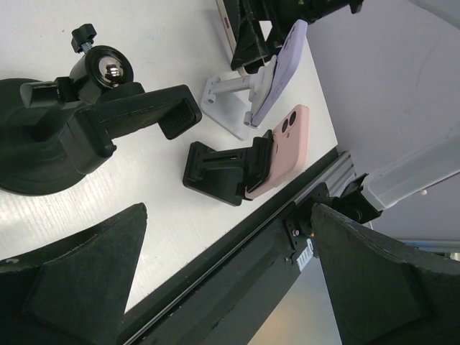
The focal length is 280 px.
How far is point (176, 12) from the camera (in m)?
0.420
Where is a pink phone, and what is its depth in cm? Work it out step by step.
Location: (290, 150)
Edges: (270, 189), (307, 107)
Apparent size = √((307 - 270)² + (189 - 107)²) = 90 px
Actual size ≈ 10.0 cm
Distance from the camera = focal length · actual size / apparent size = 280 · 10.0 / 90 = 31.1 cm
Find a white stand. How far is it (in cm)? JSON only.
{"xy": [223, 106], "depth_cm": 46.1}
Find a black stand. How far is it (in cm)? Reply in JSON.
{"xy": [221, 175], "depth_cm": 42.9}
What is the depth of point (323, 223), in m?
0.131
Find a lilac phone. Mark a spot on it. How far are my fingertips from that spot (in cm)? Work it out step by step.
Where the fingertips would meet: pixel (228, 209), depth ≈ 14.9 cm
Lilac phone: pixel (288, 59), depth ≈ 31.3 cm
Forward = object depth - fingertip depth = 31.3 - 14.9 = 16.4 cm
Right of the fingertips ≈ 6.5 cm
Down from the fingertips ≈ -14.8 cm
Distance = √(forward² + right² + down²) = √(16.4² + 6.5² + (-14.8)²) = 23.0 cm
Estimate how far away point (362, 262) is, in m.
0.091
